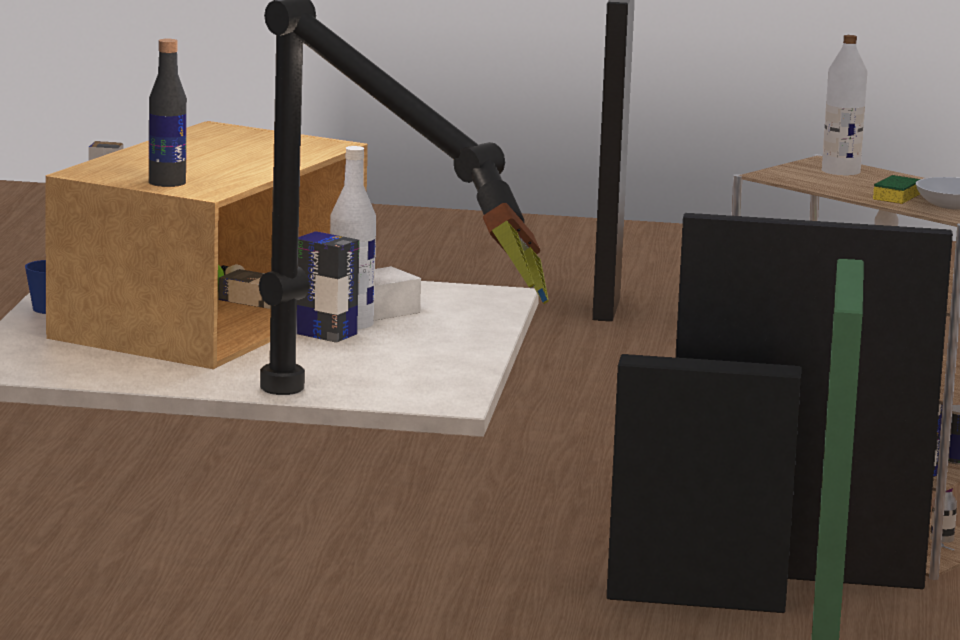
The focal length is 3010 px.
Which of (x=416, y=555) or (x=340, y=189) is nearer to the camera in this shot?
(x=340, y=189)

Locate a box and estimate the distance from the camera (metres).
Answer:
(329, 286), 4.929 metres

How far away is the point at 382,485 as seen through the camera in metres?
7.097

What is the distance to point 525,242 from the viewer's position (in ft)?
14.388

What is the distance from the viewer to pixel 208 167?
4936mm

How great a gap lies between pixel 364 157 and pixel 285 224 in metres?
0.564

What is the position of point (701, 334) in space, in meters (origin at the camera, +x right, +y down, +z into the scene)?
(0.475, 0.031, 6.463)

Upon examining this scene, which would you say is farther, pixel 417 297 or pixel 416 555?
pixel 416 555

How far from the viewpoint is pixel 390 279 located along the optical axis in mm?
5103

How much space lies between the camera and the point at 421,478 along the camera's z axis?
715.5 centimetres

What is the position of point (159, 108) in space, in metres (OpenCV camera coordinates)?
(-0.507, -0.334, 4.763)

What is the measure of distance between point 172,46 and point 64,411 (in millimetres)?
2934

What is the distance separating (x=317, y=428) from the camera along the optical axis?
7493mm

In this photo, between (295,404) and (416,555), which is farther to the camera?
(416,555)

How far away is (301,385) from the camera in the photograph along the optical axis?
4676 mm

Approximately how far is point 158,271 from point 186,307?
73mm

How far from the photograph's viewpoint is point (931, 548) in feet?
21.675

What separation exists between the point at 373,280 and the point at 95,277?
0.479 meters
